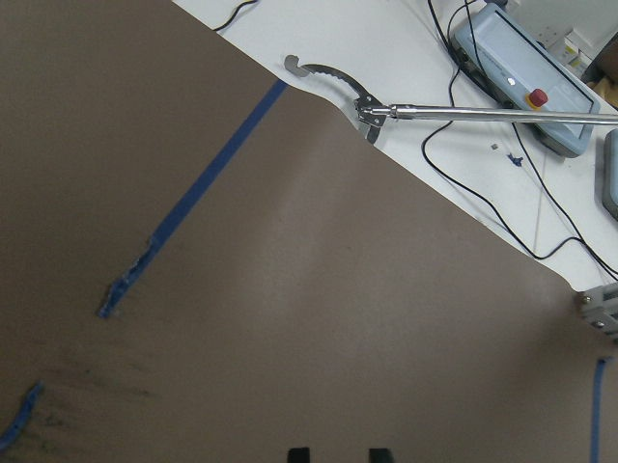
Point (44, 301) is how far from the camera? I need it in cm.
25.1 centimetres

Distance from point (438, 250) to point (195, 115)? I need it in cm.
24.4 centimetres

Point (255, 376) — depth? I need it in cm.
29.0 centimetres

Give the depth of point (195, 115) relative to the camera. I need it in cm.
35.0 centimetres

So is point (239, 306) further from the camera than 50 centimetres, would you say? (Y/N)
N

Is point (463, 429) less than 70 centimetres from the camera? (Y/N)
Y

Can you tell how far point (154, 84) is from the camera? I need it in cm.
34.3 centimetres

